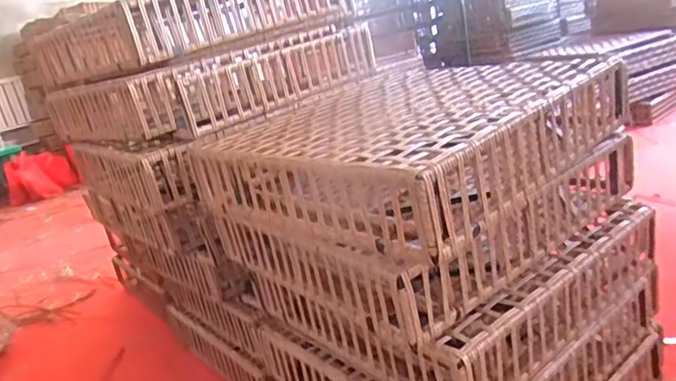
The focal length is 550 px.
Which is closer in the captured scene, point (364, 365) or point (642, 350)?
point (364, 365)

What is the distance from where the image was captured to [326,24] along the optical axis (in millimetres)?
1485

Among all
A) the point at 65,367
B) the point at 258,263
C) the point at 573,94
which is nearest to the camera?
the point at 573,94

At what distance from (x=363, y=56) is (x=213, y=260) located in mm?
691

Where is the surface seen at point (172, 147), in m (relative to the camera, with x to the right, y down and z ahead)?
(-0.362, -0.093, 1.202)

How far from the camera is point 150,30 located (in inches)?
44.89

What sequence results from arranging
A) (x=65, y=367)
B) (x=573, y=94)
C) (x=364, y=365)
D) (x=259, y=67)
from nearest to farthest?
(x=573, y=94)
(x=364, y=365)
(x=259, y=67)
(x=65, y=367)

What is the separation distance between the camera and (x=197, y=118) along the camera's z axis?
1.210 meters

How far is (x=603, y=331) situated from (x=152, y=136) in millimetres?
1017

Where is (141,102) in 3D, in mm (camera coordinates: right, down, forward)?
(-418, -188, 1167)

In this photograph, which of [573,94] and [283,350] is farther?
[283,350]

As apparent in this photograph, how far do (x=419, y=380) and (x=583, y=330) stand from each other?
35.9 centimetres

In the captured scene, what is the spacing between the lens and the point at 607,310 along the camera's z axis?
112.2cm

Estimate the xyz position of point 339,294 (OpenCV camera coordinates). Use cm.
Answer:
(0.2, 17.6, 93.3)

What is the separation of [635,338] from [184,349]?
1.297 metres

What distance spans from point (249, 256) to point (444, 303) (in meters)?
0.482

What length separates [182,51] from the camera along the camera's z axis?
119.7 cm

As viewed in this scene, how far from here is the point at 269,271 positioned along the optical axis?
1.122m

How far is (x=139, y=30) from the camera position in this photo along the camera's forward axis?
112.0 centimetres

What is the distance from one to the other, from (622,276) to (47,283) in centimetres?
241.8

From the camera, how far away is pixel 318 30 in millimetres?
1470

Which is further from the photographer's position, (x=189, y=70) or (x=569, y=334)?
(x=189, y=70)

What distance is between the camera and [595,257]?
39.79 inches
